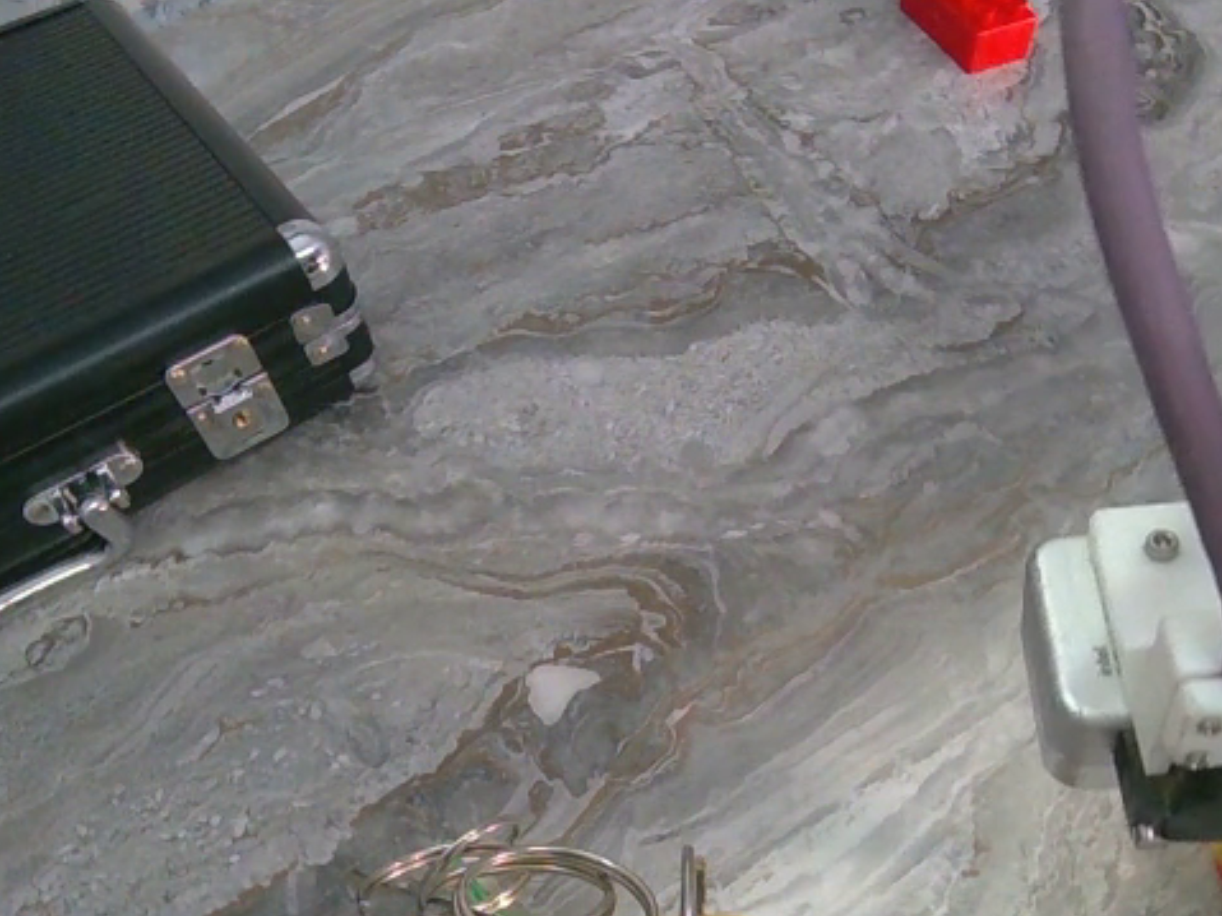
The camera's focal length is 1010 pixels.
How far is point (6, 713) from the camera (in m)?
0.30
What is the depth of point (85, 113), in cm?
34.5
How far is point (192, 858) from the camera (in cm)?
27.6
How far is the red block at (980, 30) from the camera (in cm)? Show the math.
Actual size ≈ 5.0 cm
Opposite edges: (924, 30), (1034, 30)
Size in the image = 1034 − 924 = 110 px
Distance from the camera = focal length × actual size / size in the image = 1010 × 5.0 / 110 = 45.9 cm
